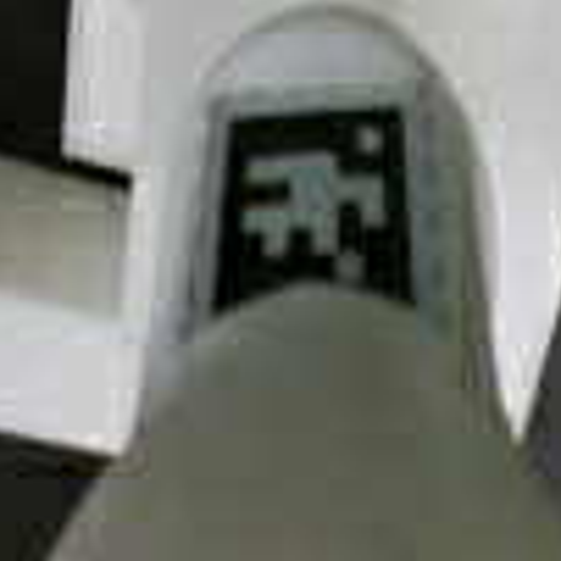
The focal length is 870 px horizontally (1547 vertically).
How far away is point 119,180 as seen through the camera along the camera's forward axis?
0.635 ft

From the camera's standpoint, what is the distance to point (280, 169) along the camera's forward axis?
103 mm

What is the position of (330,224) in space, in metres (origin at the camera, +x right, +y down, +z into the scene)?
(0.006, -0.003, 0.098)

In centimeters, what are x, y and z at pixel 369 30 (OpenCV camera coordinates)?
(1.2, -1.9, 12.1)

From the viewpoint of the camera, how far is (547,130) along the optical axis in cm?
17.3

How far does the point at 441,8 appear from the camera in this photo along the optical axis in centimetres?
12.6

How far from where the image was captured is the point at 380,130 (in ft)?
0.344

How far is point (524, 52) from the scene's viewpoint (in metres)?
0.129

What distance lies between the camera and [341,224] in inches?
3.84

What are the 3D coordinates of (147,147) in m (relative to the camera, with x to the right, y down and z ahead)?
(-0.020, -0.011, 0.131)

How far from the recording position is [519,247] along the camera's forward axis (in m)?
0.183

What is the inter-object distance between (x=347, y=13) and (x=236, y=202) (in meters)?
0.030

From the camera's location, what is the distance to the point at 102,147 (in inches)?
7.52
